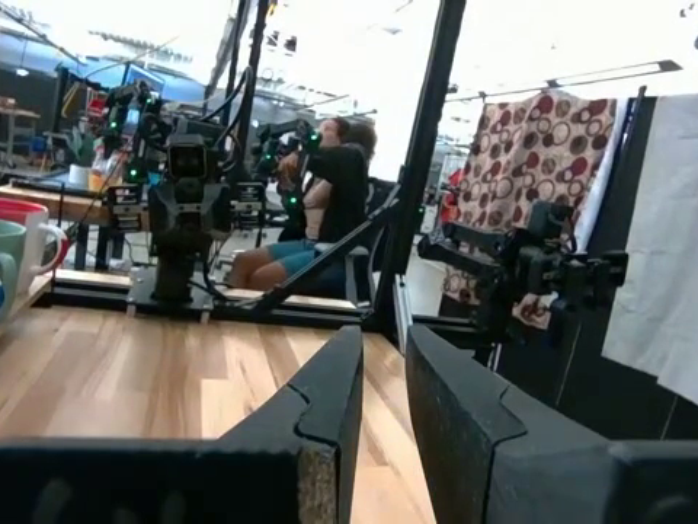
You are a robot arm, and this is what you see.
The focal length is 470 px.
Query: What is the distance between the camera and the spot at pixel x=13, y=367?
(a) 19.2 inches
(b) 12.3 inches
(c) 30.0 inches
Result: (a)
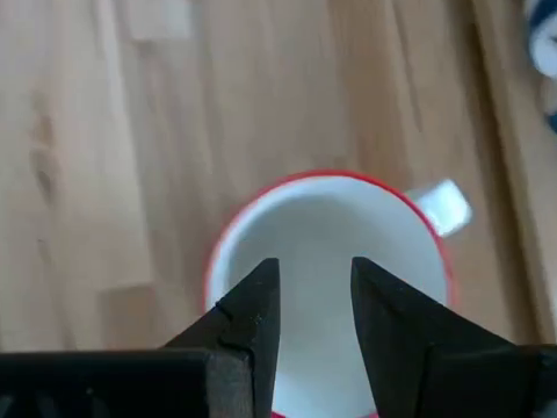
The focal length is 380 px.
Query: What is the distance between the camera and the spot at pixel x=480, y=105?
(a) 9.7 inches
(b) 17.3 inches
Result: (a)
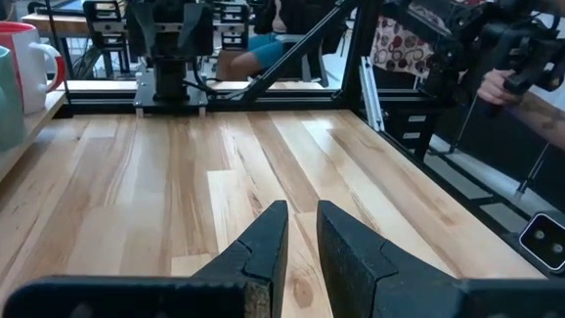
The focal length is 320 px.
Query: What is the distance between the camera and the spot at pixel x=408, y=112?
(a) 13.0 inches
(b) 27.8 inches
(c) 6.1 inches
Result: (b)
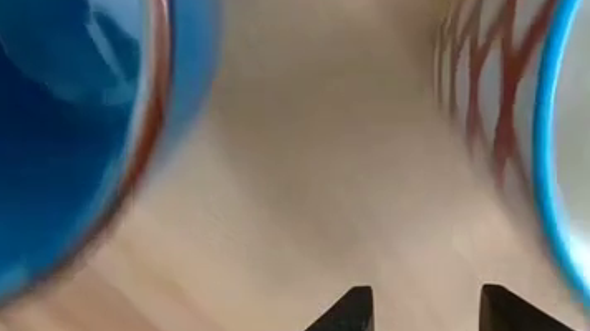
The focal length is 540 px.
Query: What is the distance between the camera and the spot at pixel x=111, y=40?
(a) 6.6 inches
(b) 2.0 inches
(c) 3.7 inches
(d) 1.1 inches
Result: (a)
